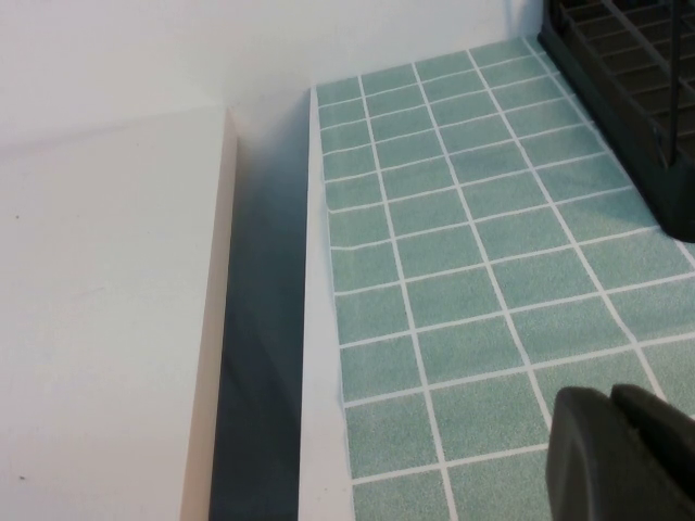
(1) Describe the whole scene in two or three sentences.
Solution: A green surface with a grid of white lines sits beside a dark gap and a plain white surface on the left. A black rack-like object with a grid stands in the upper right corner. Part of a dark gripper shows at the bottom right.
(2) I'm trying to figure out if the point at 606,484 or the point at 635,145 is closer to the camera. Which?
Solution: the point at 606,484
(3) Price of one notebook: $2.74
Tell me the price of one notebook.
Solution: $2.74
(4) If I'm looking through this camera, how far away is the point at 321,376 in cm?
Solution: approximately 37.9 cm
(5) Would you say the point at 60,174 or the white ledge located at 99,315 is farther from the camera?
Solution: the point at 60,174
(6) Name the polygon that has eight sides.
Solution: Octagon
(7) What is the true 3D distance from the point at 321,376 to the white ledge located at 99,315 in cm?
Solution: approximately 16.4 cm
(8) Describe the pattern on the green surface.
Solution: It has white lines crossing to form a grid of rectangles.
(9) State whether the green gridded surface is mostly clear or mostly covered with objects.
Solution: Mostly clear
